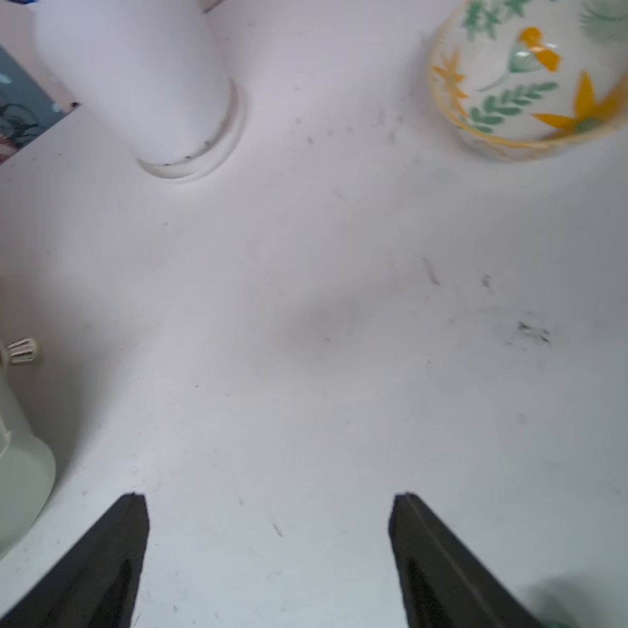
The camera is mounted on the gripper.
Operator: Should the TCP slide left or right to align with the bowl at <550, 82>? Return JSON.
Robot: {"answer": "right"}
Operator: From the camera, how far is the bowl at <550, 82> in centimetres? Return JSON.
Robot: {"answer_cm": 23.7}
